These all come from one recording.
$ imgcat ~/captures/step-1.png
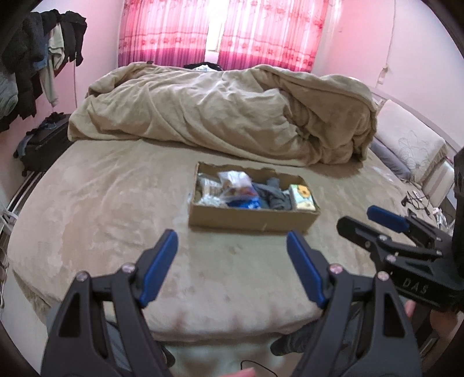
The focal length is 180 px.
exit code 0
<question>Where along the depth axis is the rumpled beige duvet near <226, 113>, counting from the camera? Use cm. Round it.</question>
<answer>The camera depth at the rumpled beige duvet near <226, 113> is 49 cm.</answer>
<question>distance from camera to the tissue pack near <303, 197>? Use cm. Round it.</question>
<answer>By my estimate, the tissue pack near <303, 197> is 35 cm from the camera.</answer>
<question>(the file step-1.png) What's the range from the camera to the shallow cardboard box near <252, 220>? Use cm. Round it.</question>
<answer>Seen from the camera, the shallow cardboard box near <252, 220> lies at a depth of 32 cm.</answer>
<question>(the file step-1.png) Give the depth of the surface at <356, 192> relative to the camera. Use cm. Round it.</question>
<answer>Measured from the camera, the surface at <356, 192> is 54 cm away.</answer>
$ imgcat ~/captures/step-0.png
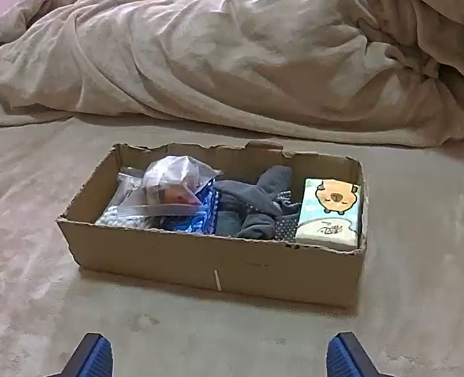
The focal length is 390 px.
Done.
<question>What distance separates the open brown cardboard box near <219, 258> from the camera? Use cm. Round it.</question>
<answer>The photo places the open brown cardboard box near <219, 258> at a depth of 29 cm.</answer>
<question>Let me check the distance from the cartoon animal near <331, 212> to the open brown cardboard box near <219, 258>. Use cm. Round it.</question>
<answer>The 3D distance between the cartoon animal near <331, 212> and the open brown cardboard box near <219, 258> comes to 9 cm.</answer>
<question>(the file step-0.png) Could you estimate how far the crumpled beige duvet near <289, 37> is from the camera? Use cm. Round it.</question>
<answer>The depth of the crumpled beige duvet near <289, 37> is 46 cm.</answer>
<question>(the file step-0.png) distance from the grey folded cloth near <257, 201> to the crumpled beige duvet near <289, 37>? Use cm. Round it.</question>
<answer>The straight-line distance between the grey folded cloth near <257, 201> and the crumpled beige duvet near <289, 37> is 25 cm.</answer>
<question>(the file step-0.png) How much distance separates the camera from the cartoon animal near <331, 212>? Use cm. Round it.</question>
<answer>The cartoon animal near <331, 212> appears at a camera distance of 29 cm.</answer>
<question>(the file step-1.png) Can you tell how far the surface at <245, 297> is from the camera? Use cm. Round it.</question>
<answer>In camera coordinates, the surface at <245, 297> has a depth of 25 cm.</answer>
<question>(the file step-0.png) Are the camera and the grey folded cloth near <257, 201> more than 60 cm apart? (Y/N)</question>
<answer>N</answer>
